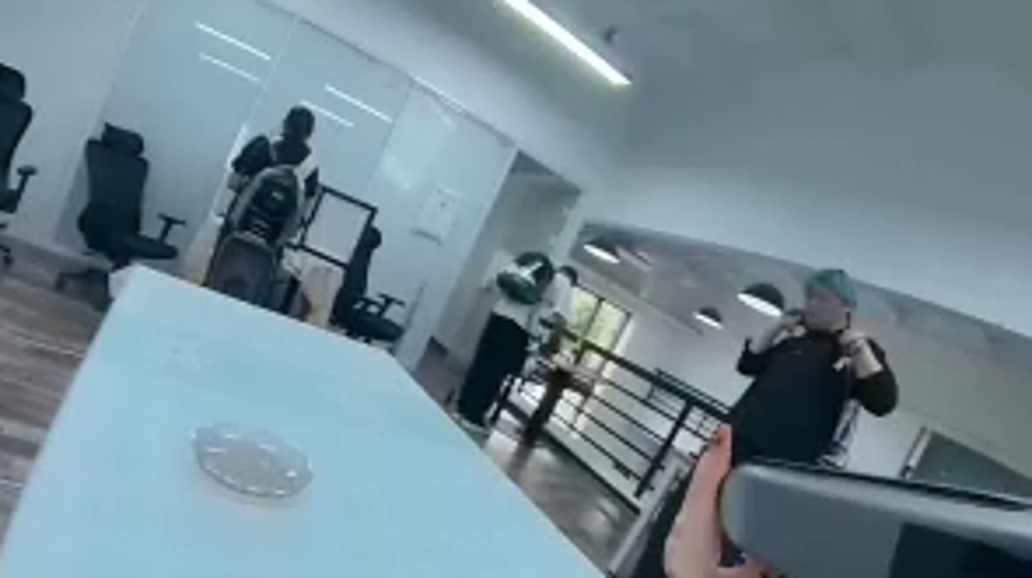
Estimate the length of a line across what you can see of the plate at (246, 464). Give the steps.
Physical size ≈ 14.2 cm
Edge pixels: (194, 449), (305, 479)
Size in pixels = √((305 - 194)² + (479 - 449)²) = 115 px
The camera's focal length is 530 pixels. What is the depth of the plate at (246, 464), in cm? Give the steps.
Depth = focal length × physical size / size in pixels = 530 × 14.2 / 115 = 65.4 cm
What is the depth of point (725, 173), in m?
3.80
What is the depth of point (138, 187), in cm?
299.9
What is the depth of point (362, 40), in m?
3.62
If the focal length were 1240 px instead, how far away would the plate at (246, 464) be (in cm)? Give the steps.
Depth = focal length × physical size / size in pixels = 1240 × 14.2 / 115 = 153.1 cm
